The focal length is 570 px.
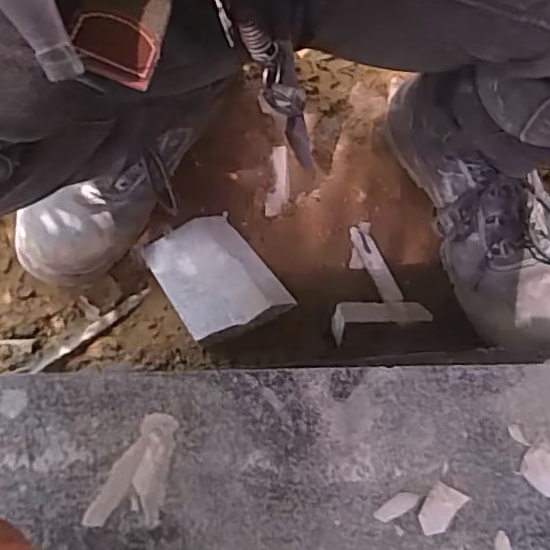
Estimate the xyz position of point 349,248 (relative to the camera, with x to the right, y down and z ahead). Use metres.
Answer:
(0.071, -0.026, 0.538)

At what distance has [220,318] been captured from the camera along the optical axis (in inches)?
19.32

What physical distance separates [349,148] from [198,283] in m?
0.22

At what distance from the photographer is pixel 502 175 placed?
16.66 inches

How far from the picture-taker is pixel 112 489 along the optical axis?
296mm

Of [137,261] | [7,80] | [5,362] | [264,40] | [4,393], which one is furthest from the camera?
[137,261]

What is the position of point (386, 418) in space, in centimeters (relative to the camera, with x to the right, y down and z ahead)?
(5.8, 7.3, 29.6)

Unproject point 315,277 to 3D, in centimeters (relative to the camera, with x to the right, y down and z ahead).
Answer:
(3.8, 0.1, 53.3)

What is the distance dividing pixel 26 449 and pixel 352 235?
0.33m

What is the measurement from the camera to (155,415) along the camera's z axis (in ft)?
1.01

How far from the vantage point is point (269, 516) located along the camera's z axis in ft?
0.93

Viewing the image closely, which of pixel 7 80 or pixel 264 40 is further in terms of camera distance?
pixel 264 40

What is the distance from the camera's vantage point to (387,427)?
0.29m

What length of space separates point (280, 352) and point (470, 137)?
0.24m

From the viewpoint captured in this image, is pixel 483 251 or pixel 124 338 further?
pixel 124 338

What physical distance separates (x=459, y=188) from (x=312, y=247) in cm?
15.4

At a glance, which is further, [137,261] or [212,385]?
[137,261]

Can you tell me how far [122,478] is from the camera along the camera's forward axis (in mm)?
298

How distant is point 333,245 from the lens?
0.54m

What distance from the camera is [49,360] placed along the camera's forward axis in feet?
1.72

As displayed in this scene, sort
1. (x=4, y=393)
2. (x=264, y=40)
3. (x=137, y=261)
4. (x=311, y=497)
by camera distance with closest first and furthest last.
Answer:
(x=311, y=497), (x=4, y=393), (x=264, y=40), (x=137, y=261)

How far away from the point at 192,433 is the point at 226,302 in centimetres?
20.2

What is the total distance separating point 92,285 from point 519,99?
1.472 ft
